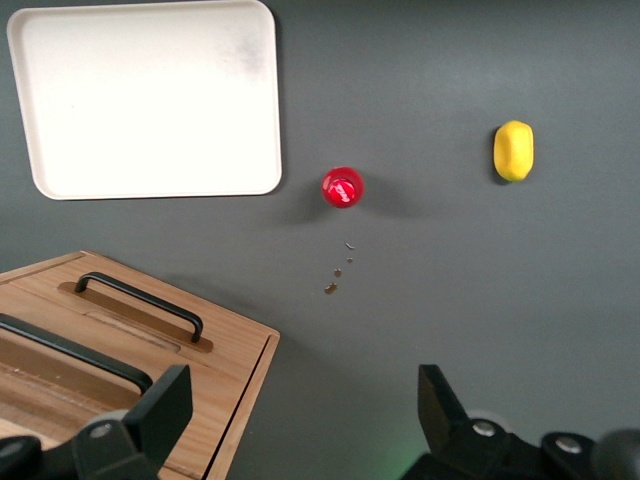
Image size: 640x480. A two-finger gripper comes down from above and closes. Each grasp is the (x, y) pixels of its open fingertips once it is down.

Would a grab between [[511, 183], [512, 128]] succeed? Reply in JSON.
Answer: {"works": false, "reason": "finger_hits_object"}

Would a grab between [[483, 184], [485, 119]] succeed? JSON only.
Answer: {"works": false, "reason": "misses"}

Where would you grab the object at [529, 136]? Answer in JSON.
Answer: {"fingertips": [[485, 155], [537, 148]]}

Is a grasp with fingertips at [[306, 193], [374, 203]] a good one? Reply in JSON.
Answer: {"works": true}

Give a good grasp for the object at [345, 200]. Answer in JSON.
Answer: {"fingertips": [[315, 194], [367, 181]]}

